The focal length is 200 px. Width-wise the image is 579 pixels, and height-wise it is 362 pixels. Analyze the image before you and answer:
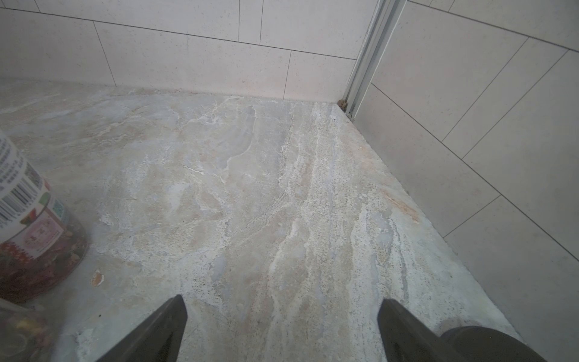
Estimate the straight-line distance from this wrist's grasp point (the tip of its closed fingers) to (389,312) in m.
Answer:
0.048

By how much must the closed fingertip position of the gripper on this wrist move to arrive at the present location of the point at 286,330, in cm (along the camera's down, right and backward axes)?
(4.4, 0.4, -5.5)

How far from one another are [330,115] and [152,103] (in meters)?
0.313

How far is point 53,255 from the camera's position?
0.134 meters

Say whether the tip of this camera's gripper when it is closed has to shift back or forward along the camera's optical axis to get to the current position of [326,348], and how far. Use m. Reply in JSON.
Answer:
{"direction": "forward", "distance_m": 0.051}

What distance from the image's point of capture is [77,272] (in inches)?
5.94

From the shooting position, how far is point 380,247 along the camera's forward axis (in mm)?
215

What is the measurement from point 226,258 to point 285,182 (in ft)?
0.374

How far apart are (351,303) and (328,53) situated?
0.422m

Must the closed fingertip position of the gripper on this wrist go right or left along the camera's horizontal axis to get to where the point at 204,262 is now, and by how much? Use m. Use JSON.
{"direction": "left", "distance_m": 0.066}

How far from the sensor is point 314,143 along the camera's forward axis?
1.080ft

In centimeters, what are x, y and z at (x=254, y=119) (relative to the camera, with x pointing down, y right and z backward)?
(-11.3, -4.4, -34.0)

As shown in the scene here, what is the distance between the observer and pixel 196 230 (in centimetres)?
19.0

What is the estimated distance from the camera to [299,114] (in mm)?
384

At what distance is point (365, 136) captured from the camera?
387 mm

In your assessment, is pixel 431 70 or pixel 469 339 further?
pixel 431 70

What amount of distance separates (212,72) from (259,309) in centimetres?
38.6

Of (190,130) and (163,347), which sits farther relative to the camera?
(190,130)

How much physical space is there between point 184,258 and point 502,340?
266 millimetres

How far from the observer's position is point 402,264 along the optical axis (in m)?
0.205

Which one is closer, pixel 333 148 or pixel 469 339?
pixel 469 339

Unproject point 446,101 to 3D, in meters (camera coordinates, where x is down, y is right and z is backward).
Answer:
(-0.108, 0.211, -0.258)

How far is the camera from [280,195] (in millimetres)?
237

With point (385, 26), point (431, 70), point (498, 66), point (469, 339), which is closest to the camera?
point (469, 339)

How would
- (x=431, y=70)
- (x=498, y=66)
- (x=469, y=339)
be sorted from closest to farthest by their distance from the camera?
(x=469, y=339), (x=498, y=66), (x=431, y=70)

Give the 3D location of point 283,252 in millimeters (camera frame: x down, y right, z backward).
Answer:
(53, 2, -191)

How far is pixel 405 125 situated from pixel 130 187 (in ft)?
1.224
